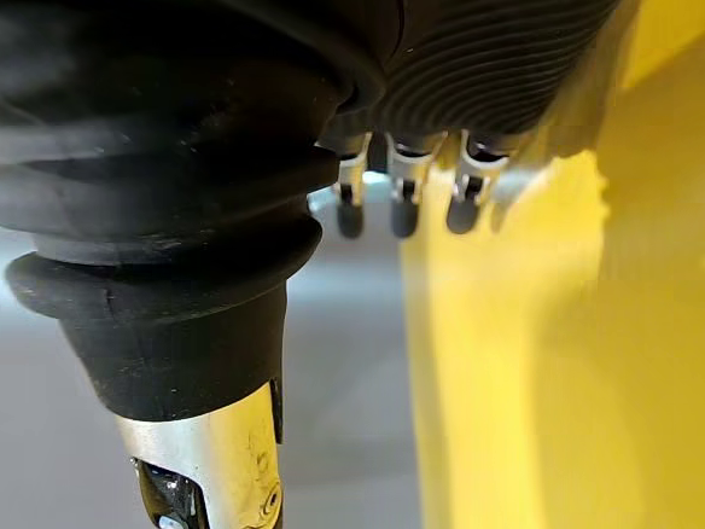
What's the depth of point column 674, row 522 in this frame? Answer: 10.4 centimeters
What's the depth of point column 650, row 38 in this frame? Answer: 11.5 centimeters
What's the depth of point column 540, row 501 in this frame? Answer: 15.1 centimeters
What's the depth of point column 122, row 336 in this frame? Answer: 6.0 centimeters
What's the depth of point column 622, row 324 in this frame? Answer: 12.1 centimeters
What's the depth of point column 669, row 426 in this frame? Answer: 10.5 centimeters
